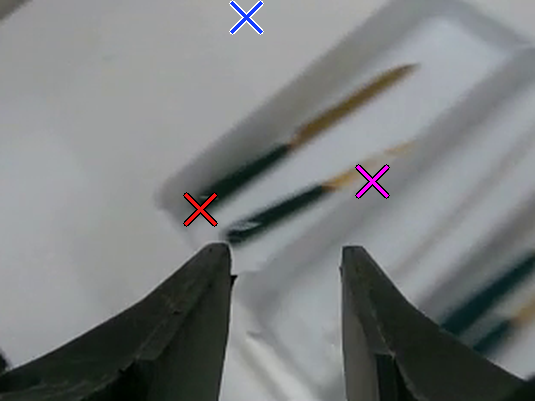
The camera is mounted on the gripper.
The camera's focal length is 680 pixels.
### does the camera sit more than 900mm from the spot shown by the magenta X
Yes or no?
No.

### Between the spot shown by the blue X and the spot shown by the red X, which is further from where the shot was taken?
The spot shown by the blue X is the farther one.

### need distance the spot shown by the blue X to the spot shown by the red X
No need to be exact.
Straight line: 194mm.

